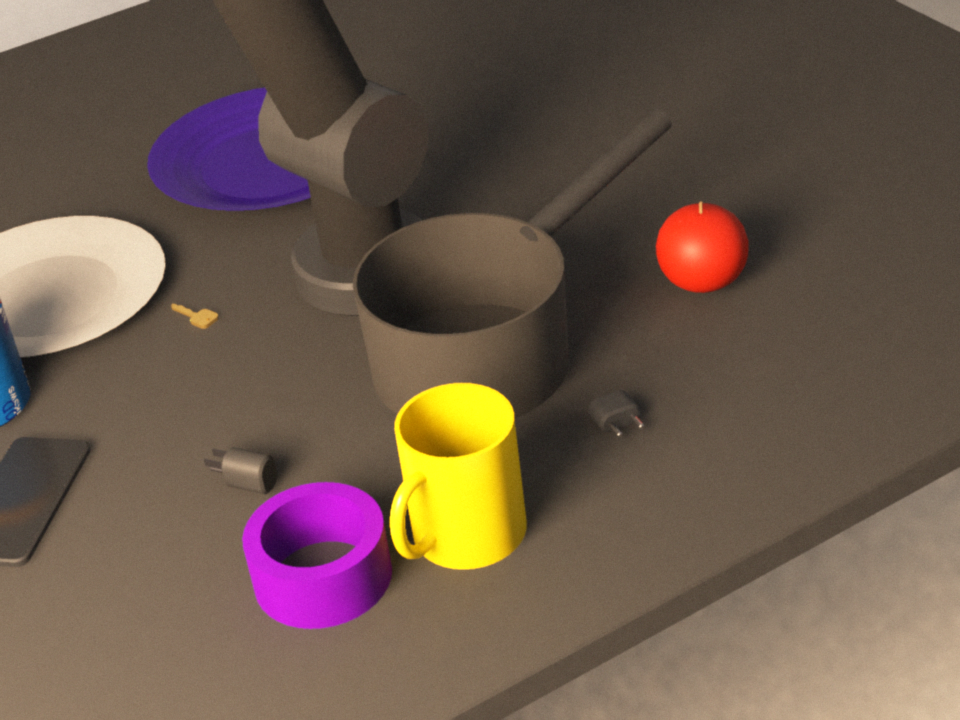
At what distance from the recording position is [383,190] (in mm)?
1488

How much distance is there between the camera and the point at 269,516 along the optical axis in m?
1.282

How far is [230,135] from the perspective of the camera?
1809mm

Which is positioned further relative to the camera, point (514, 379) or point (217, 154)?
point (217, 154)

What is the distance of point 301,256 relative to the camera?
156.7cm

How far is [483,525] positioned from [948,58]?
82.5 centimetres

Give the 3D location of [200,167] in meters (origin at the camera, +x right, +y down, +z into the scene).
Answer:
(-0.278, -0.192, 1.766)

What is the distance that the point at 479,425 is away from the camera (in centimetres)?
130.6

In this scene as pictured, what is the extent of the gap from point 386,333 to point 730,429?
0.911ft

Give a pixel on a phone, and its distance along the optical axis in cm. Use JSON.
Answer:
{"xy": [34, 491], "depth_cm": 139.3}

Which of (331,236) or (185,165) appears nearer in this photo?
(331,236)

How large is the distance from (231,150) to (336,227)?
12.20 inches

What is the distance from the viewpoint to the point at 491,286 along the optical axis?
59.91 inches

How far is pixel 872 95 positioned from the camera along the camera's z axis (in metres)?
1.751

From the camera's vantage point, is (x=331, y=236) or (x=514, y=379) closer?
(x=514, y=379)

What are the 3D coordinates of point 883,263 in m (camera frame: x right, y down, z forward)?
(0.348, -0.083, 1.529)

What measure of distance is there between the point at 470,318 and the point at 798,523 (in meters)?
0.368

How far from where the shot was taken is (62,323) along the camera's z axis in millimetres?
1578
